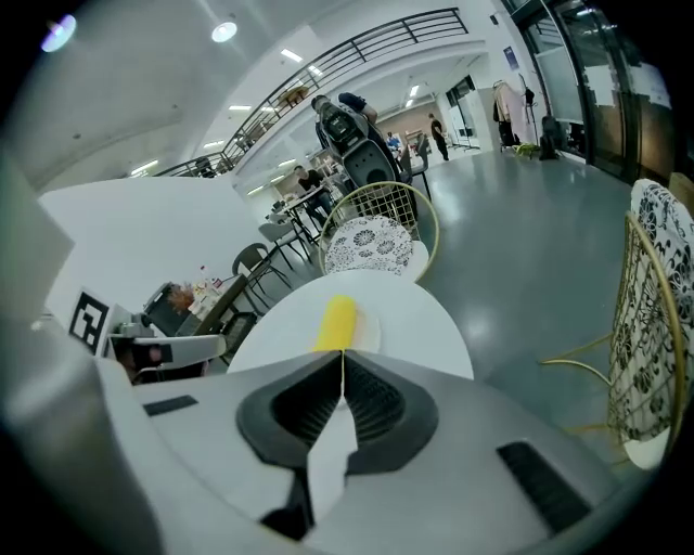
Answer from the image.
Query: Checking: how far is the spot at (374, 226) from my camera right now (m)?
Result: Roughly 0.751m.
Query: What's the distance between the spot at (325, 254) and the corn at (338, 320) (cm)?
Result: It comes to 60.5cm.
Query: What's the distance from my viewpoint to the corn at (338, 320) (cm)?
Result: I'd estimate 23.9cm.
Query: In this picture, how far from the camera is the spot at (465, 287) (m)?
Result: I'd say 0.895m.
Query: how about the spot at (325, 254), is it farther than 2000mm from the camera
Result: No.
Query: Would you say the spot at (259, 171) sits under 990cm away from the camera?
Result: Yes.
